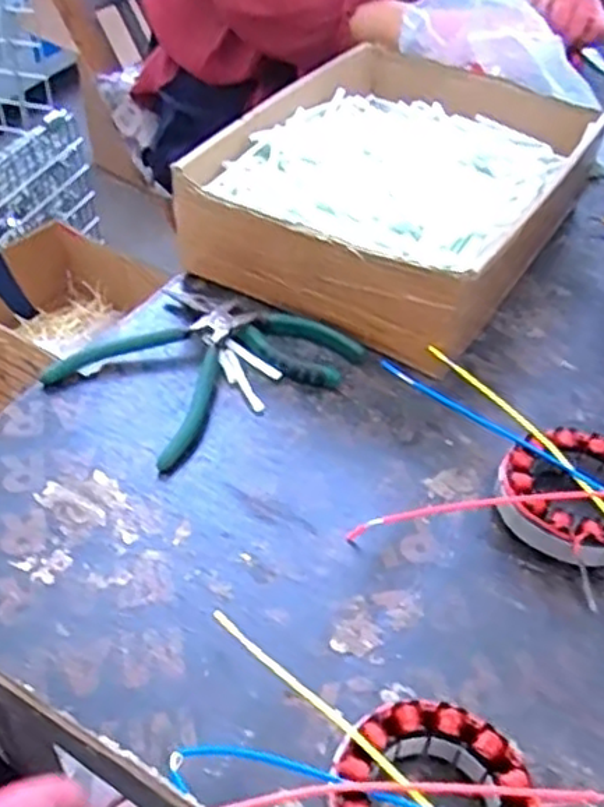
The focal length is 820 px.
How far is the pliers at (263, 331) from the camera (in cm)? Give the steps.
Edge pixels: (164, 291), (335, 369)
Actual span across the line of sight: about 13.8 cm
Span in pixels = sqrt((335 - 164)^2 + (369 - 291)^2) = 188 px
Depth = focal length * actual span / span in pixels = 820 * 13.8 / 188 = 60.2 cm
